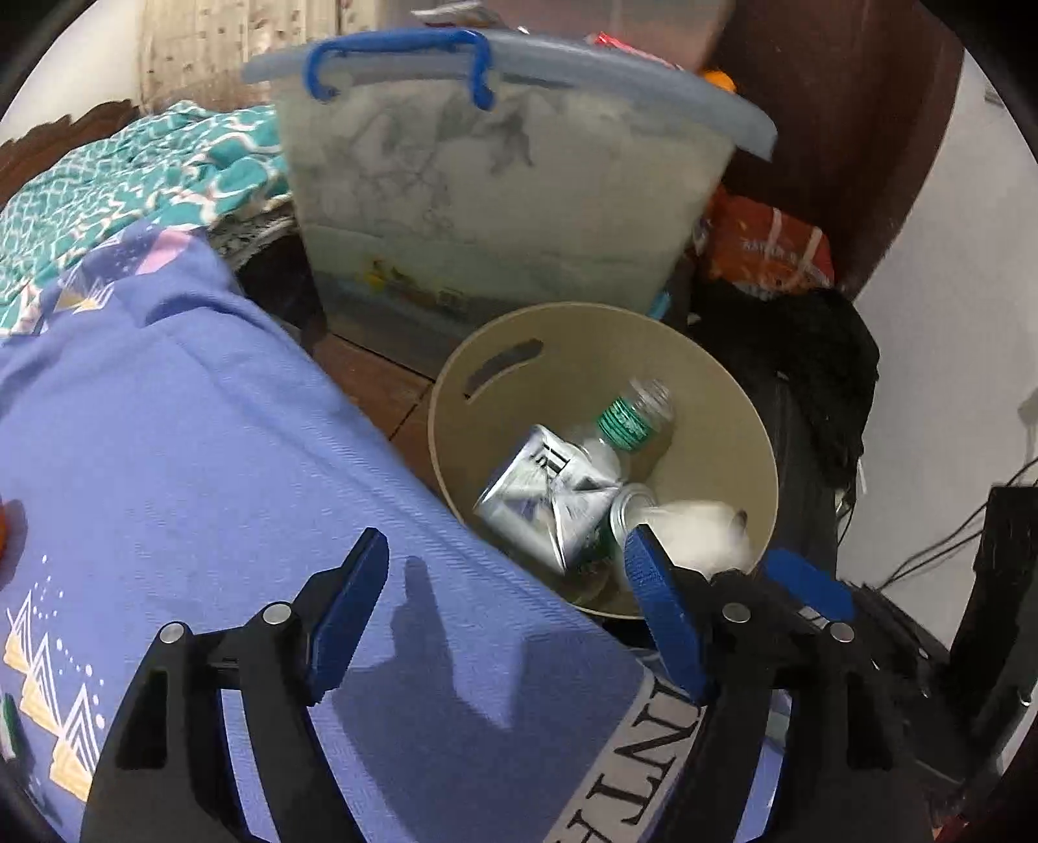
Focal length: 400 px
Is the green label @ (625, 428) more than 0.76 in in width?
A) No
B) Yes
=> B) Yes
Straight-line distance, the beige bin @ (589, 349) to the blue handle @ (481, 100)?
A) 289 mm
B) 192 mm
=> B) 192 mm
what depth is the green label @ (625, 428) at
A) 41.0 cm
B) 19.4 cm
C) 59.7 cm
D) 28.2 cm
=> D) 28.2 cm
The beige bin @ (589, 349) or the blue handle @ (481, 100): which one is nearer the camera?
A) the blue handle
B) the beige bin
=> A) the blue handle
